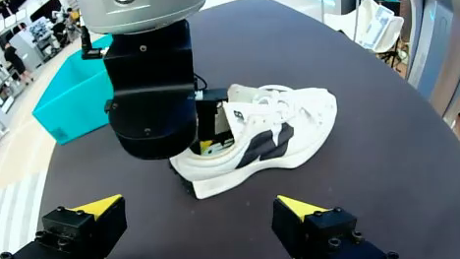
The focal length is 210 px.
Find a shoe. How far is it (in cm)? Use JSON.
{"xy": [279, 124], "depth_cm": 26.7}
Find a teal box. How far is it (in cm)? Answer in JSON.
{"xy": [70, 107], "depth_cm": 45.0}
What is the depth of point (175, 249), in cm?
26.0
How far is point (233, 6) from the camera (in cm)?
90.0
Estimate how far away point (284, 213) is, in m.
0.09
